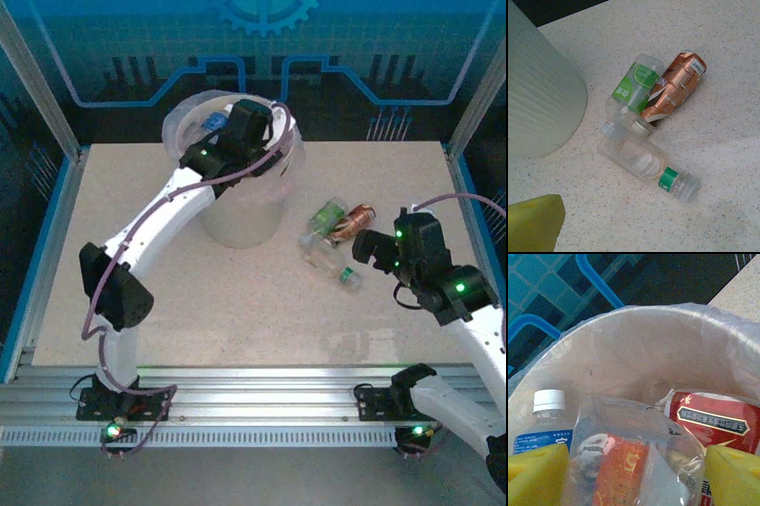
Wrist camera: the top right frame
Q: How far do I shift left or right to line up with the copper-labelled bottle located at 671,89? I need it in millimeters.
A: Right: 13 mm
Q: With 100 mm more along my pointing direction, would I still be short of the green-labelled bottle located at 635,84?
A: Yep
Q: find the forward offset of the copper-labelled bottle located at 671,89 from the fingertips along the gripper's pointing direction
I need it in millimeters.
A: Around 257 mm
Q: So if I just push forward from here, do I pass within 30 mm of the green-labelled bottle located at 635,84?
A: Nope
